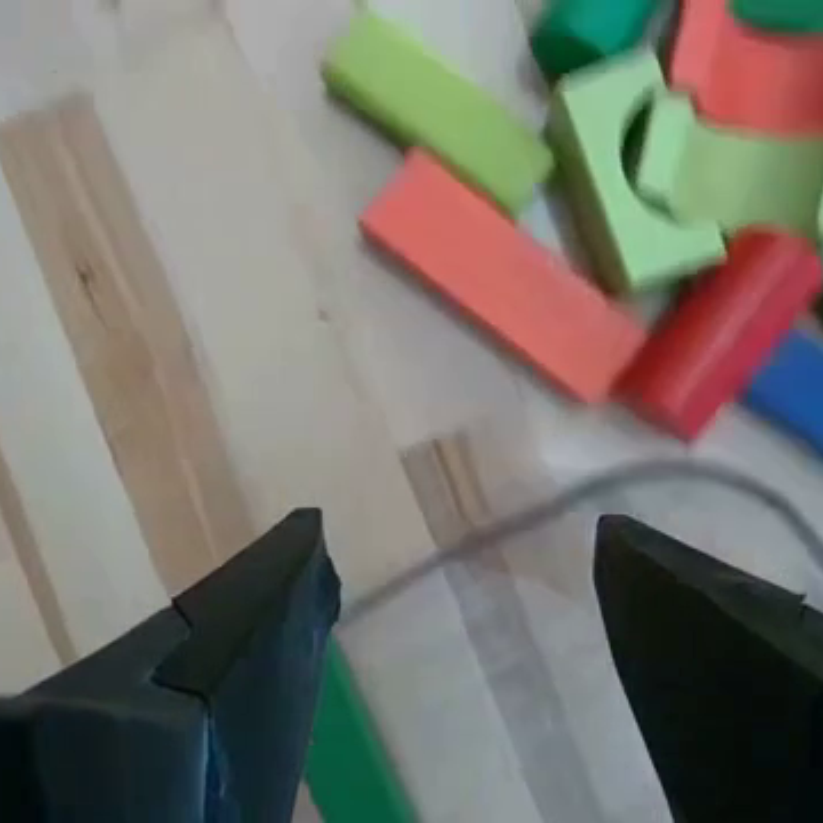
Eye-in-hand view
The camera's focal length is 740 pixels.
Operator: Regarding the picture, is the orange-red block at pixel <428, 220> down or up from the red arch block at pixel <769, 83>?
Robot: Down
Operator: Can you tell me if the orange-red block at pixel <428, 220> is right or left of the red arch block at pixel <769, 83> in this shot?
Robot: Left
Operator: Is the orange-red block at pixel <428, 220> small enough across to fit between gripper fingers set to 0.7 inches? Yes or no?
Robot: No
